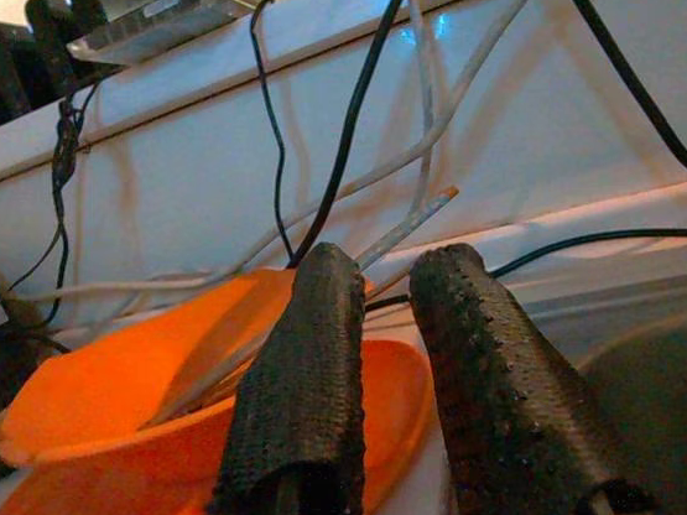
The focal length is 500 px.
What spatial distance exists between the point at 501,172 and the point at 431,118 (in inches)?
2.74

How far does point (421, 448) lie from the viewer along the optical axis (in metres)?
0.214

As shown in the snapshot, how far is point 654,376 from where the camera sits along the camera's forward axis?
0.815ft

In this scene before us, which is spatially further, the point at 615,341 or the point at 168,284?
the point at 168,284

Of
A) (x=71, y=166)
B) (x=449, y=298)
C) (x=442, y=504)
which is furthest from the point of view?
(x=71, y=166)

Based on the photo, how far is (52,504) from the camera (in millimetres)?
255

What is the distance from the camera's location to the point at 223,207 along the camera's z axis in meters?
0.392

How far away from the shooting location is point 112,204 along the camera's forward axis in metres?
0.428

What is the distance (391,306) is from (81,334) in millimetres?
300

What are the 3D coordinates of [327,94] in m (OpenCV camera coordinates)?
(-0.012, -0.115, 0.345)

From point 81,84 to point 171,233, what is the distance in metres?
0.139

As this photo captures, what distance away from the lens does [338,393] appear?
0.205ft

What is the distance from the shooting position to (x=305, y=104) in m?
0.351

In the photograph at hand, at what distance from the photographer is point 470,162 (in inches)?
13.34

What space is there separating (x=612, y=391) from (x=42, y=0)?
54.6 cm

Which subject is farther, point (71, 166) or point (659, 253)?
point (71, 166)

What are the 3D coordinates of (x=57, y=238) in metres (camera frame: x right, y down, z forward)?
(-0.260, -0.018, 0.452)

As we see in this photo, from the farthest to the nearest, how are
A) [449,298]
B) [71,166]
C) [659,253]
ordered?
[71,166] > [659,253] > [449,298]

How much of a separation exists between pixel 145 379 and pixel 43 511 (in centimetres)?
7.8

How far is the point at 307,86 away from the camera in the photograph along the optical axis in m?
0.347

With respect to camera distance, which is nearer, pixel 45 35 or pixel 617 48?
pixel 617 48

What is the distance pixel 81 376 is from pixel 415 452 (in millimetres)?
199

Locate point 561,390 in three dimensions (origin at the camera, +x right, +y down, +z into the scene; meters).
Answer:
(0.027, 0.016, 0.061)
